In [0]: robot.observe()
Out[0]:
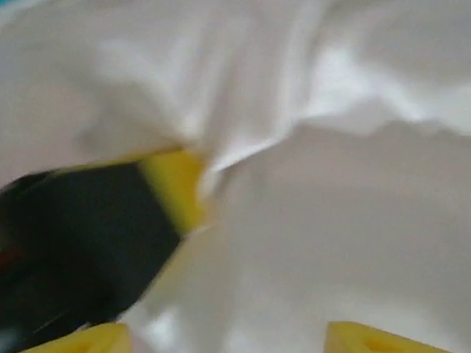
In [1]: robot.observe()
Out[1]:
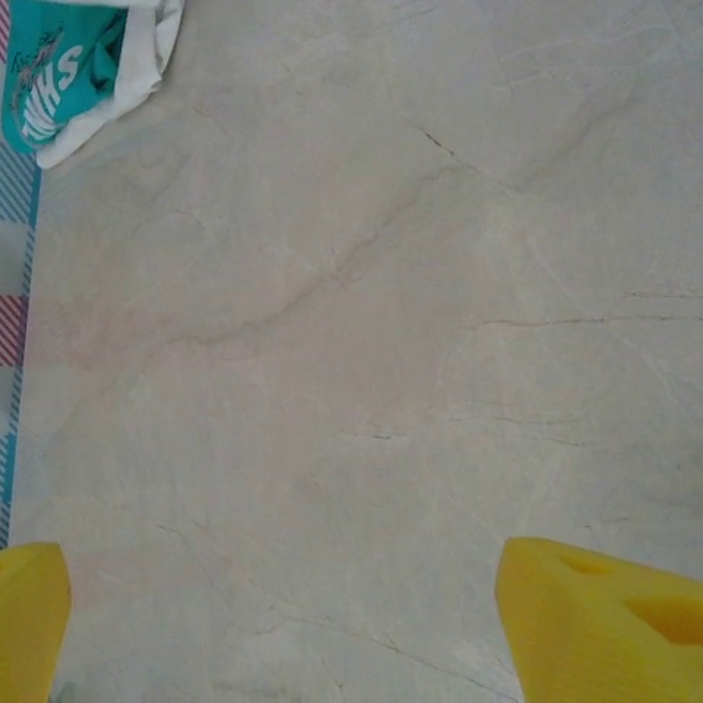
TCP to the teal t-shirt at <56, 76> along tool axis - 40.1 centimetres.
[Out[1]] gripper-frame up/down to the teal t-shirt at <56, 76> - 7.0 centimetres up.
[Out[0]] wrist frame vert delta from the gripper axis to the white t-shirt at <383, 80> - 2.9 centimetres up.
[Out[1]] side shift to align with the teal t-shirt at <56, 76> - 16.3 centimetres to the left.
